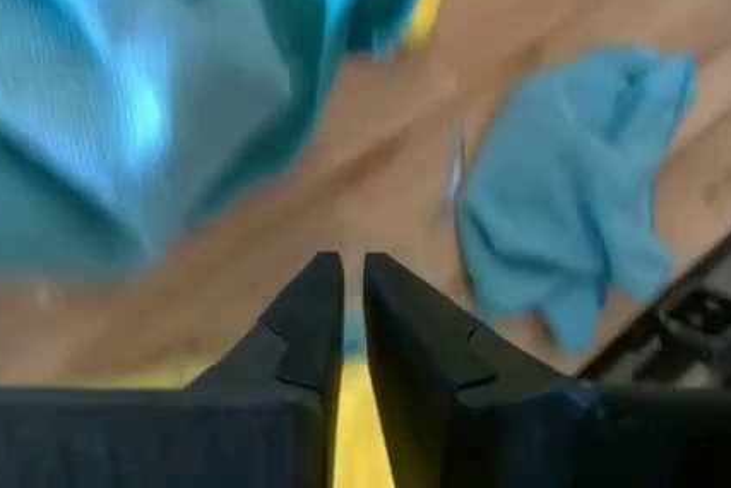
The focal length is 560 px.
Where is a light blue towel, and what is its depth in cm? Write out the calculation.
Position in the image: (560, 240)
Edge pixels: (554, 331), (589, 54)
Apparent size = √((589 - 554)² + (331 - 54)²) = 279 px
Physical size ≈ 17.3 cm
Depth = focal length · physical size / apparent size = 560 · 17.3 / 279 = 34.7 cm
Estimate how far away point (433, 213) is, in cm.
32.6
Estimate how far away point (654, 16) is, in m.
0.368
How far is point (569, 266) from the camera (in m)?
0.329
